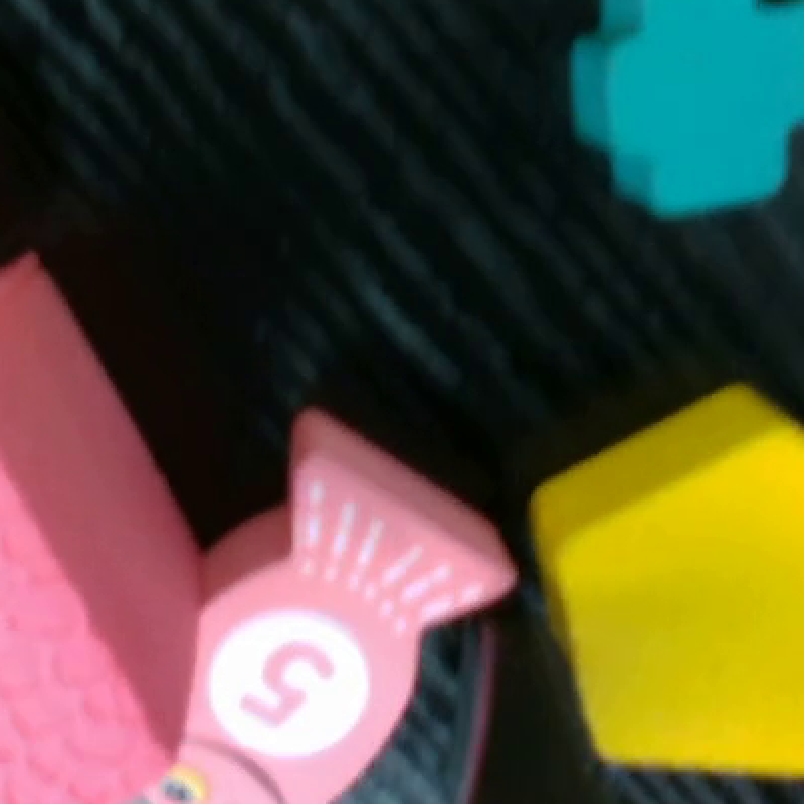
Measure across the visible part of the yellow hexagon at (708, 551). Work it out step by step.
Real size ≈ 3.9 cm
Edge pixels: (708, 376), (708, 770)
Size in the image = 770 − 376 = 394 px
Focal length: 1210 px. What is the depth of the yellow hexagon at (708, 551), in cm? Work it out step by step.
Depth = focal length × real size / size in the image = 1210 × 3.9 / 394 = 12.0 cm
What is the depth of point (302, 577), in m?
0.116
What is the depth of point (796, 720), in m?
0.121
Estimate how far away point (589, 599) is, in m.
0.117
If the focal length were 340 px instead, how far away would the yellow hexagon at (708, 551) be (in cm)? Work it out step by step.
Depth = focal length × real size / size in the image = 340 × 3.9 / 394 = 3.4 cm
